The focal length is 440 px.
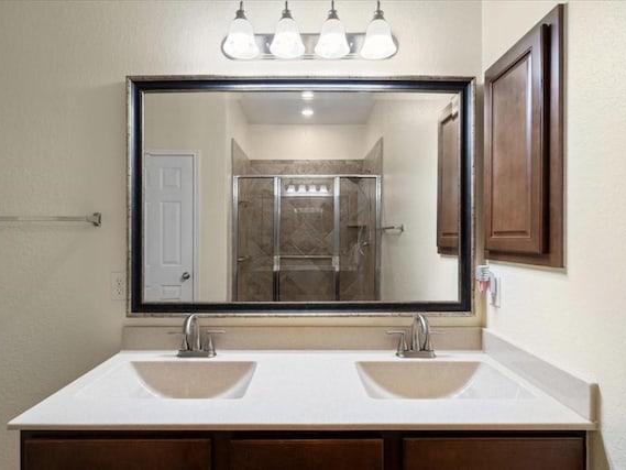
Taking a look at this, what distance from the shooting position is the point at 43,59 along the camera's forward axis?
160 cm

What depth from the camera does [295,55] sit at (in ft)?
5.20

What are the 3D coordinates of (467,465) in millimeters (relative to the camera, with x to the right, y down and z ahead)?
(357, 533, 1020)

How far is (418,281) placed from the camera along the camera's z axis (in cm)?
164

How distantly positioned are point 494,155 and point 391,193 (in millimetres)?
367

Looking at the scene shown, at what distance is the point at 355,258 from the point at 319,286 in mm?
171

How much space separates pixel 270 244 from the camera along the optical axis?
1.60m

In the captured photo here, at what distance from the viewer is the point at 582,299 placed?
1.06 meters

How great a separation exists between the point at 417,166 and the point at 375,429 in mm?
990

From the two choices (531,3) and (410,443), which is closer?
(410,443)

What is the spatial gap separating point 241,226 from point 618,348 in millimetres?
1162

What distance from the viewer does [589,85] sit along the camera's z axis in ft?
3.37

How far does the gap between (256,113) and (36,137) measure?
2.68 feet

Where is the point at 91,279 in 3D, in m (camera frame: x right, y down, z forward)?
(-0.82, 0.16, 1.61)

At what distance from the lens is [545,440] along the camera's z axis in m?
1.02

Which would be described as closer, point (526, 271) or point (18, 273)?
point (526, 271)

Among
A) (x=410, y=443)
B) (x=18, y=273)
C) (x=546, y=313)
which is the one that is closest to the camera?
(x=410, y=443)

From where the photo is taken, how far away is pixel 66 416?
40.0 inches

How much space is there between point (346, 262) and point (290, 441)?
0.73 m

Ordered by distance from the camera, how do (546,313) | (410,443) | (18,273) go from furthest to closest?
(18,273) > (546,313) > (410,443)

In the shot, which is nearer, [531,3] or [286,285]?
[531,3]

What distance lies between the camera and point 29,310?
1605mm

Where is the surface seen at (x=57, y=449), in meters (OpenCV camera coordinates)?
(-0.59, 0.49, 0.99)
